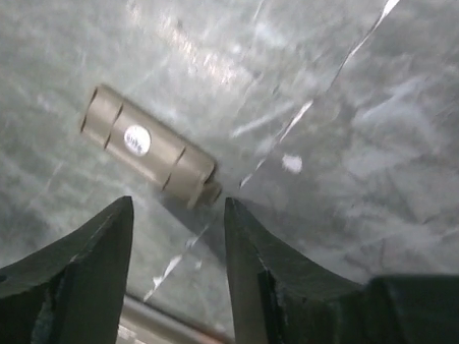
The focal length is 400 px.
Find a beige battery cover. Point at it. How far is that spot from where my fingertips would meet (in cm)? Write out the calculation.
Where the fingertips would meet: at (177, 207), depth ~ 14.9 cm
Beige battery cover: at (174, 164), depth ~ 15.3 cm
Ahead = object depth - fingertip depth = 15.3 - 14.9 = 0.4 cm
Right of the fingertips ~ -0.1 cm
Down from the fingertips ~ -1.6 cm
Straight-line distance = sqrt(ahead**2 + right**2 + down**2) = sqrt(0.4**2 + (-0.1)**2 + (-1.6)**2) = 1.7 cm
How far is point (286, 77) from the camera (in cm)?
12.7
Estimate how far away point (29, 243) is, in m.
0.206
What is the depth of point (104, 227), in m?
0.111
